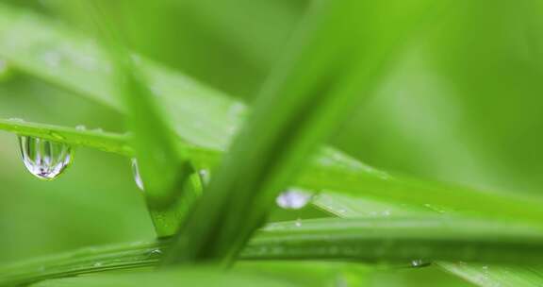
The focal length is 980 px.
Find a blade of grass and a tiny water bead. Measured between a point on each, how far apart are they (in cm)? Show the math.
Blade of grass: at (149, 137), depth ~ 5.9 cm
Tiny water bead: at (44, 157), depth ~ 8.2 cm
Difference across the image ~ 1.2 cm
Depth difference = 8.2 - 5.9 = 2.3 cm
Total distance = sqrt(difference across the image**2 + depth difference**2) = sqrt(1.2**2 + 2.3**2) = 2.6 cm
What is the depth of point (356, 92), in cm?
5.5
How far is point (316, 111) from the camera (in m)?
0.06
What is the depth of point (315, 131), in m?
0.06
